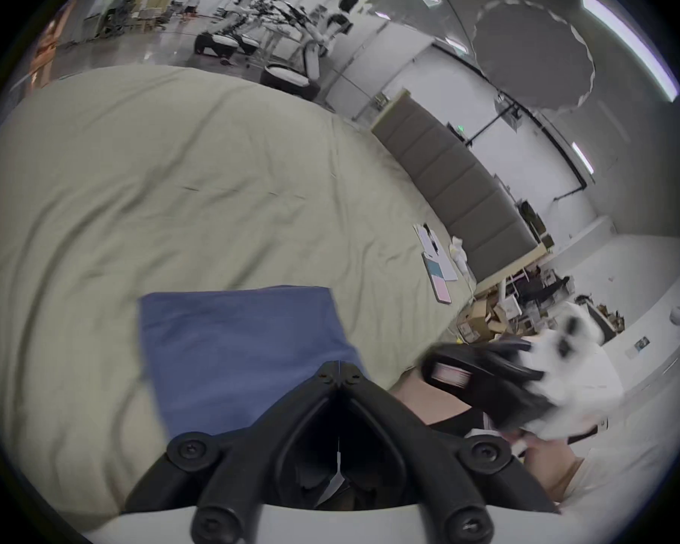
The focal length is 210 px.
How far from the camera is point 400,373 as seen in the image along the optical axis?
1.086 feet

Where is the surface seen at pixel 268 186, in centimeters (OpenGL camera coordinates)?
(-13.1, 15.6, -35.7)

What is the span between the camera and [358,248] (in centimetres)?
43.0

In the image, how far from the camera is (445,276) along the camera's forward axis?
25.45 inches

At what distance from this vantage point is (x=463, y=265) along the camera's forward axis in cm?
80.2

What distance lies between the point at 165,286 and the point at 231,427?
158mm

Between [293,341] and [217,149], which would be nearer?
[293,341]

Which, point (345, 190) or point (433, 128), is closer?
point (345, 190)

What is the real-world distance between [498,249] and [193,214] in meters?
1.078

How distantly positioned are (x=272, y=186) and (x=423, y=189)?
90.9cm

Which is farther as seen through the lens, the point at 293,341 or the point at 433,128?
the point at 433,128

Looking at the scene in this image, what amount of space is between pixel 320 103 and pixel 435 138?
2.745 meters

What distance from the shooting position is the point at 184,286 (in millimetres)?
195

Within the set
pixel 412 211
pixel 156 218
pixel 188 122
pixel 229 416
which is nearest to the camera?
pixel 229 416

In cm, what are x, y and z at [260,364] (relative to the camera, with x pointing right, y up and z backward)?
(-8.4, -9.8, -20.3)

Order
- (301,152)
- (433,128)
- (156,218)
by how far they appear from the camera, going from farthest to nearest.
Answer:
(433,128) → (301,152) → (156,218)

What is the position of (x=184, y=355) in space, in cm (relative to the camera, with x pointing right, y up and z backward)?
(-14.8, -8.0, -15.8)

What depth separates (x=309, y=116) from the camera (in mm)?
707

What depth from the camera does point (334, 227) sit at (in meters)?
0.414

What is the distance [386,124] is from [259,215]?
47.82 inches

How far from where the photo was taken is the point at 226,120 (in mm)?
382

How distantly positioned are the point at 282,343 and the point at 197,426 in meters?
0.132

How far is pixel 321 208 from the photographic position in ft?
1.375
